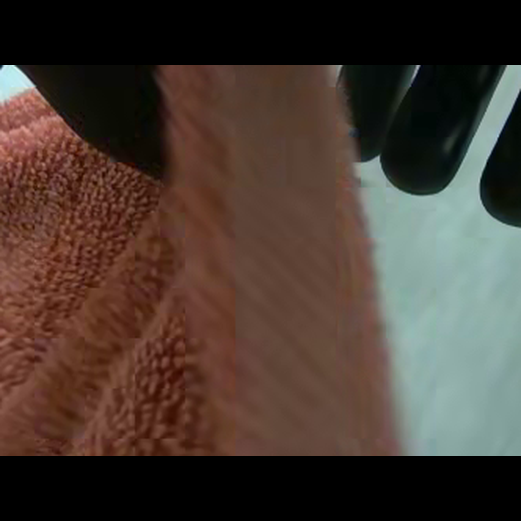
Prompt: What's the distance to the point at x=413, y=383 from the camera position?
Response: The depth is 65.3 centimetres.

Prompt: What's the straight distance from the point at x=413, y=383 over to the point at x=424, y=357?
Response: Roughly 2.9 centimetres.

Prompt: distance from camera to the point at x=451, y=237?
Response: Looks like 66.6 centimetres.

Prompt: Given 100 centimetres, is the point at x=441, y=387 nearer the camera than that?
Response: yep

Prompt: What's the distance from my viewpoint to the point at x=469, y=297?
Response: Somewhere near 64.0 centimetres.

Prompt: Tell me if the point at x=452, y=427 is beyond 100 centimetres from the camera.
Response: nope

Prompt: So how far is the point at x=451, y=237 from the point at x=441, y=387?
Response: Somewhere around 16.2 centimetres.

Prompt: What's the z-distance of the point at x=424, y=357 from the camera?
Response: Depth: 65.2 centimetres.

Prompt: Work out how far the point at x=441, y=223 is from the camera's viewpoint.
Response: Its depth is about 67.5 centimetres.

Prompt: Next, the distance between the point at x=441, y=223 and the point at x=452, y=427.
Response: Best guess: 21.7 centimetres.

